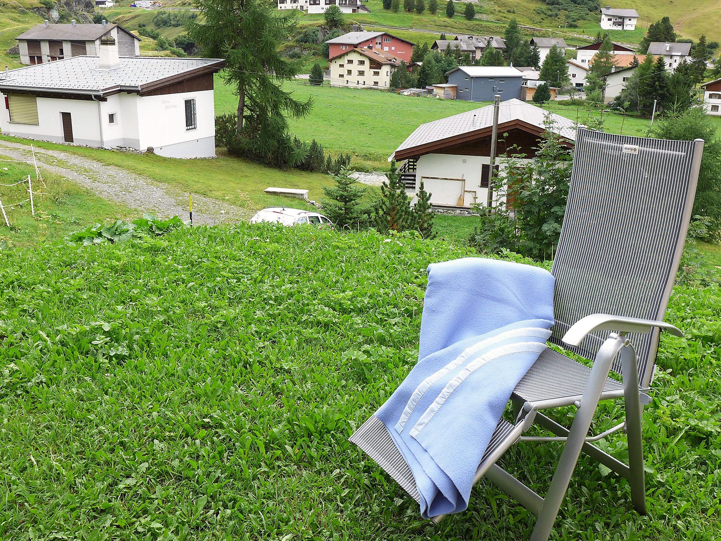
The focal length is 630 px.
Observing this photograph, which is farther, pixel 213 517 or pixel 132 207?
pixel 132 207

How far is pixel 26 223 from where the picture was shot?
13.7 meters

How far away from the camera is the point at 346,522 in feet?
7.03

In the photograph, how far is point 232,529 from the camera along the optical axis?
212 cm

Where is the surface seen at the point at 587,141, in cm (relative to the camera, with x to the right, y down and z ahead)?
(96, -55, 266)

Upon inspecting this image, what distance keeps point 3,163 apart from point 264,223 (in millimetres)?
16346

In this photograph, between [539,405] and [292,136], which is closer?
[539,405]

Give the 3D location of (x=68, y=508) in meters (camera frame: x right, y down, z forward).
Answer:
(-1.01, 0.83, 2.18)

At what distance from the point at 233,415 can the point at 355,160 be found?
33064 millimetres

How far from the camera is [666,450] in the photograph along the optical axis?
2.47 meters

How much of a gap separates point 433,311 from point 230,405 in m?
1.02

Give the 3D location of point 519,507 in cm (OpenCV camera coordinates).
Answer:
(56, 84, 222)

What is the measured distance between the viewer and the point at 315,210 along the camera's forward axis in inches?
838

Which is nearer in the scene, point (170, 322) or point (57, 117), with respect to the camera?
point (170, 322)

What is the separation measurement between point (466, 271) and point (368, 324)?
125cm

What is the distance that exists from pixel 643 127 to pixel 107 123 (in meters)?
28.7

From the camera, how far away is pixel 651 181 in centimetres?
244

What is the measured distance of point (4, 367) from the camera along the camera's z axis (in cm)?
306

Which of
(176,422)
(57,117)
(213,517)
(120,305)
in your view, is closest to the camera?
(213,517)

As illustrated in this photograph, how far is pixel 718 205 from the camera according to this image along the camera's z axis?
901 inches

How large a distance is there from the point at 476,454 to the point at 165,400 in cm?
161

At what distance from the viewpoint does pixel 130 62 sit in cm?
2786

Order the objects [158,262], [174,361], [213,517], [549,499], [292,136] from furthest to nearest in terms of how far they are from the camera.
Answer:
[292,136] → [158,262] → [174,361] → [213,517] → [549,499]
